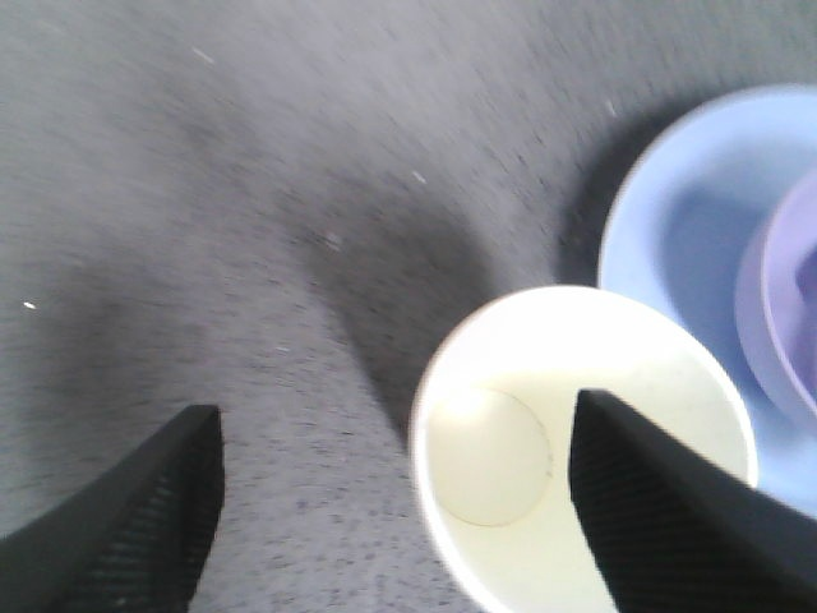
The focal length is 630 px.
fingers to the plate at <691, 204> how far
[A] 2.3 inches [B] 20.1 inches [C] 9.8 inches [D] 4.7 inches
C
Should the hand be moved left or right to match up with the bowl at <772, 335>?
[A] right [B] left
A
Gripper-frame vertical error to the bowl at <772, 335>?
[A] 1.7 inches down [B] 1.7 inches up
A
